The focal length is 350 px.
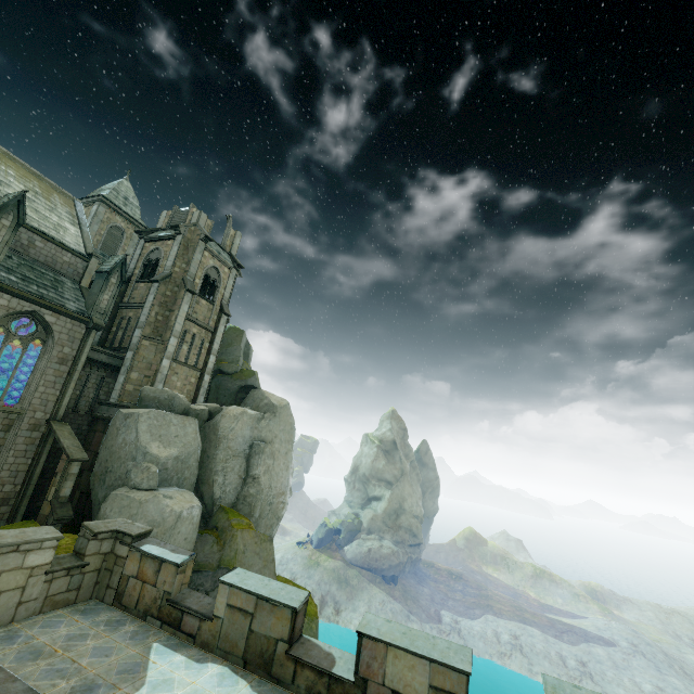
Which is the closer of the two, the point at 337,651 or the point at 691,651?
the point at 337,651

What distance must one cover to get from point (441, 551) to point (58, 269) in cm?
8403

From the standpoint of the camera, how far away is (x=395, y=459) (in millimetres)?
70188

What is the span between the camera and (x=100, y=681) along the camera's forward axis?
6.92 meters

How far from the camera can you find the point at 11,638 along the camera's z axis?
7.74 m

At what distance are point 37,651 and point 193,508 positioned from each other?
1179 centimetres

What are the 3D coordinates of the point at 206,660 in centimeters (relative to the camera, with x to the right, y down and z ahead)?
(-328, 732, 809)

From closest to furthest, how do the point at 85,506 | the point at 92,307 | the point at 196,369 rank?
the point at 85,506 → the point at 92,307 → the point at 196,369

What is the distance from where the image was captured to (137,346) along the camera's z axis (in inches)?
948

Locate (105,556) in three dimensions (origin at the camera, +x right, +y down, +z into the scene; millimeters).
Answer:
(-7143, 6212, 10273)

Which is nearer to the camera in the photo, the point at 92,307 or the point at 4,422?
the point at 4,422

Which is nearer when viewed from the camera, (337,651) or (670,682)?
(337,651)

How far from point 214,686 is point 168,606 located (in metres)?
2.71

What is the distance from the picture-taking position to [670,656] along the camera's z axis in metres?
48.1

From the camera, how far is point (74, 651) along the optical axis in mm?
7664

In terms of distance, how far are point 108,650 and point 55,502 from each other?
1388 cm

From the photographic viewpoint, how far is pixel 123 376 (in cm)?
2348

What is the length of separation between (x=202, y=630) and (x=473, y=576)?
238 ft

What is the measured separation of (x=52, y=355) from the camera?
2044 centimetres

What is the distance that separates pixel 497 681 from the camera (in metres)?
42.1

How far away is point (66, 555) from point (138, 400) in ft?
48.2

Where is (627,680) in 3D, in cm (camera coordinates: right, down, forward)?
(3395, 4039, 4203)

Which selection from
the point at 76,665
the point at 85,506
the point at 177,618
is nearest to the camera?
the point at 76,665
